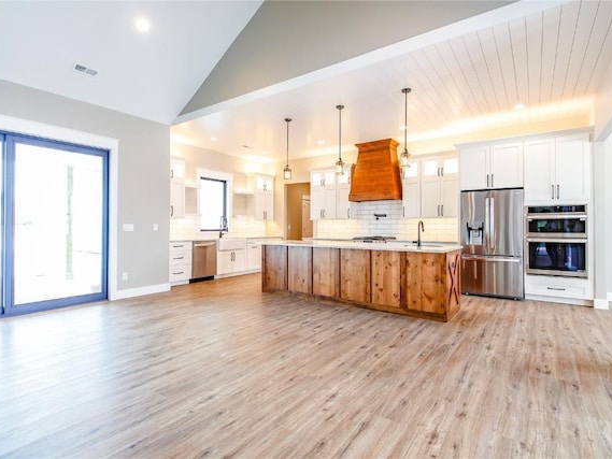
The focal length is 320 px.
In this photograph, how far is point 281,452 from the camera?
1620mm

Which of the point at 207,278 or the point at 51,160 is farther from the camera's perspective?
the point at 207,278

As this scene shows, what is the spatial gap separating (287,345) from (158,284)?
3540 mm

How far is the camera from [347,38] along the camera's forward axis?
10.7ft

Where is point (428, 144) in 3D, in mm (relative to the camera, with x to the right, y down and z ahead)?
(2583, -1788, 6673)

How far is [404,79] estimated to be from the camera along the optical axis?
157 inches

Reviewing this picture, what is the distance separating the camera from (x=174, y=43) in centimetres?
436

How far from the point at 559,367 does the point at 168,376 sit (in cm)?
313

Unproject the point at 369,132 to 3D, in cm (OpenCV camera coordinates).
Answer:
(125, -190, 625)

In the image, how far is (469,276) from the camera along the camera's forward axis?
5.36 meters

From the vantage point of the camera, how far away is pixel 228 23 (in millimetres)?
4317

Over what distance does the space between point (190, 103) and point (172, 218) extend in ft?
8.60

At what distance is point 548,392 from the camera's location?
7.13ft

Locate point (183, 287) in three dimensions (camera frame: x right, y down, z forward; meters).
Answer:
(-2.38, 1.13, 6.29)

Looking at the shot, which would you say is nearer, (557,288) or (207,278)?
(557,288)

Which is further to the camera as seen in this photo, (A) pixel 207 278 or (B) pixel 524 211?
(A) pixel 207 278

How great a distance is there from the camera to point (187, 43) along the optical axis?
174 inches

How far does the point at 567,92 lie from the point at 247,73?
4405mm

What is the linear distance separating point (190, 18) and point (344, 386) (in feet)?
15.0

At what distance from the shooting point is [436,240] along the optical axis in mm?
6511

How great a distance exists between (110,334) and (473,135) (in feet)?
21.9

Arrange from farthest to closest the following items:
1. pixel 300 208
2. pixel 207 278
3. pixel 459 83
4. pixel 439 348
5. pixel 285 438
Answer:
pixel 300 208 → pixel 207 278 → pixel 459 83 → pixel 439 348 → pixel 285 438

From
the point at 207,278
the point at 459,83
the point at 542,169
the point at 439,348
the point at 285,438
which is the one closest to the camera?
the point at 285,438
